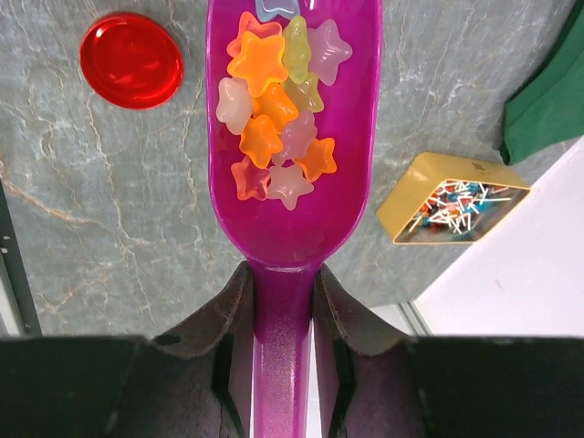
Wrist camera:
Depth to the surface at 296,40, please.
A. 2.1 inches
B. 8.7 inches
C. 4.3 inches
C. 4.3 inches
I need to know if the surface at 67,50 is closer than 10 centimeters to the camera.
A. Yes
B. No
B. No
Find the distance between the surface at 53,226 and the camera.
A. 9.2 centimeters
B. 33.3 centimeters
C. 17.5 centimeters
B. 33.3 centimeters
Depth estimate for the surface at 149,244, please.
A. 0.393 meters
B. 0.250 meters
A. 0.393 meters
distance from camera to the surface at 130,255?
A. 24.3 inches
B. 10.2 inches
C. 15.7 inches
C. 15.7 inches
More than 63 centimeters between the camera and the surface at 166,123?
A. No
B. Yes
A. No
